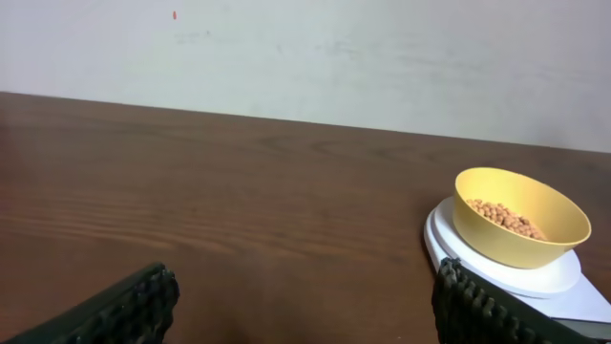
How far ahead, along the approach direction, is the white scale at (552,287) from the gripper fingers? 5.2 inches
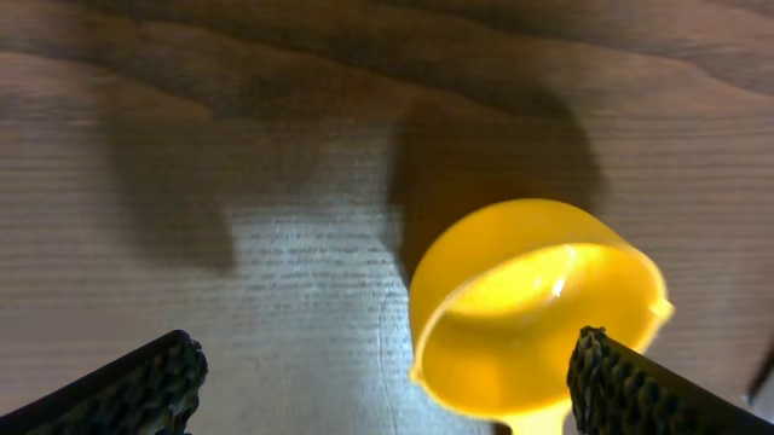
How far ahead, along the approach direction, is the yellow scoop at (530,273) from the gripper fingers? 1.3 inches
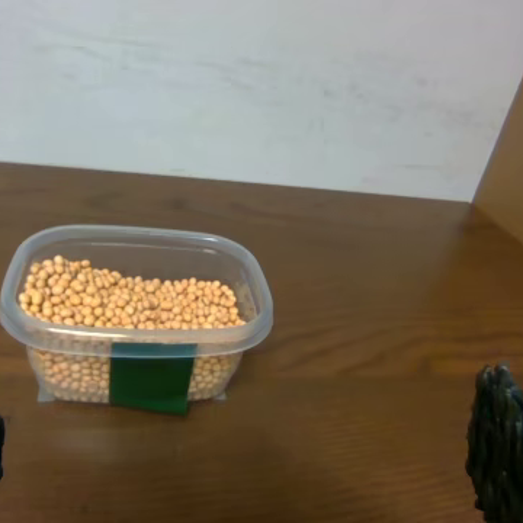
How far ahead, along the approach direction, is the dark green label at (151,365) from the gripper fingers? 5.7 inches
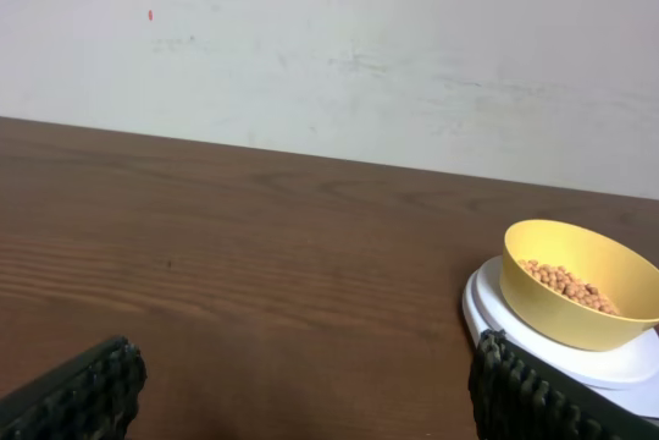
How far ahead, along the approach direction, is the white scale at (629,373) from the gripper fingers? 5.1 inches
